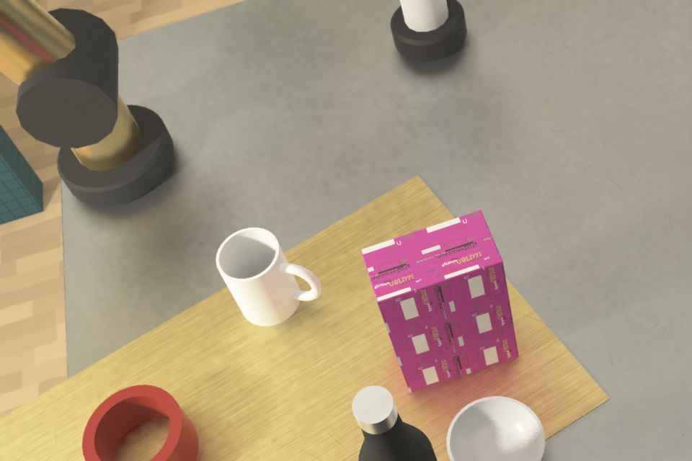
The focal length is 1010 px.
**In terms of depth, which comes first from the camera: the box at (443,300) or the mug at (267,288)?
A) the box B) the mug**
A

**How far apart, point to point, are the mug at (267,288) and the box at (443,300)?
A) 14.5 cm B) 21.5 cm C) 31.7 cm D) 9.9 cm**
B

**For the box at (443,300), is its width over 5 cm?
A) Yes B) No**
A

